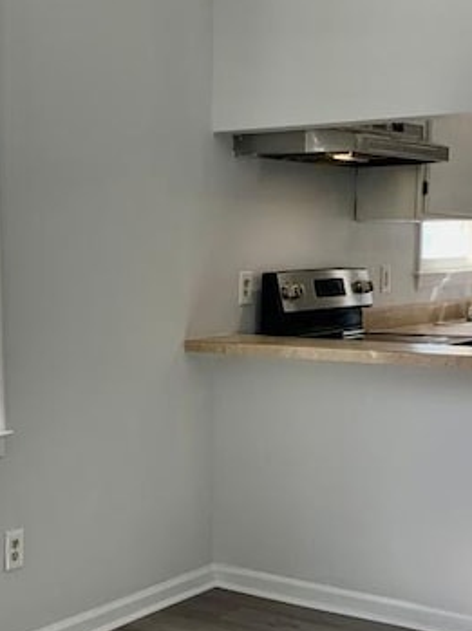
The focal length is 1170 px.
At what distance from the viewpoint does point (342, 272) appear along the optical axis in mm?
4677

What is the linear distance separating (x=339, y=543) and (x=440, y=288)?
185 cm

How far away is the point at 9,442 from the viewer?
3.42 meters

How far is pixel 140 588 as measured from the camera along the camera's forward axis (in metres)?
3.98

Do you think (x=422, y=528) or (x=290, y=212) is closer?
(x=422, y=528)

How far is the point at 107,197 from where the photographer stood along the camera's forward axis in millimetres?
3773

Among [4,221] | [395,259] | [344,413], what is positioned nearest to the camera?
[4,221]

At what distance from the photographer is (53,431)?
359 centimetres

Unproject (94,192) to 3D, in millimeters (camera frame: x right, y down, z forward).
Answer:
(-443, -381, 3720)

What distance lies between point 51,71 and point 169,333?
993 mm

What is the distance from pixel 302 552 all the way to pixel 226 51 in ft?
5.81

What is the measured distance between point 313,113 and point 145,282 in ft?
2.57

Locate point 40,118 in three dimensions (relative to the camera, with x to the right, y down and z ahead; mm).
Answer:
(-577, -575, 3511)

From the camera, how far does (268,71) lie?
4.09 meters

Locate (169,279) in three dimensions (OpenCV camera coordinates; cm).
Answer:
(-23, -12, 405)

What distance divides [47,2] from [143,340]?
111 centimetres

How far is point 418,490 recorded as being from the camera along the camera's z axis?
3887mm

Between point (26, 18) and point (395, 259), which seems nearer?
point (26, 18)

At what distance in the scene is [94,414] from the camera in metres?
3.76

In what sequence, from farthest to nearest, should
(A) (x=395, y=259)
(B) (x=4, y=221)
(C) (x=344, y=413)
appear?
(A) (x=395, y=259) > (C) (x=344, y=413) > (B) (x=4, y=221)

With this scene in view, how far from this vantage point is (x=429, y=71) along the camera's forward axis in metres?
3.74

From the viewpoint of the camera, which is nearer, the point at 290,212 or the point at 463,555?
the point at 463,555

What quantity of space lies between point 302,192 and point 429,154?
0.55 m
